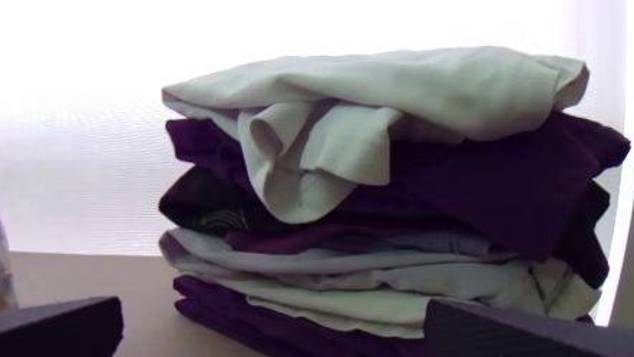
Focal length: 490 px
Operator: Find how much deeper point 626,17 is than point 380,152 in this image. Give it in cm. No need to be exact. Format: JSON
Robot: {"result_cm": 39}
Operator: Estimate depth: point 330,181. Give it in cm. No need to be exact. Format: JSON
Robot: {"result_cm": 30}
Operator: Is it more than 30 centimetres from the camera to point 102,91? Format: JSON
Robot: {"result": true}
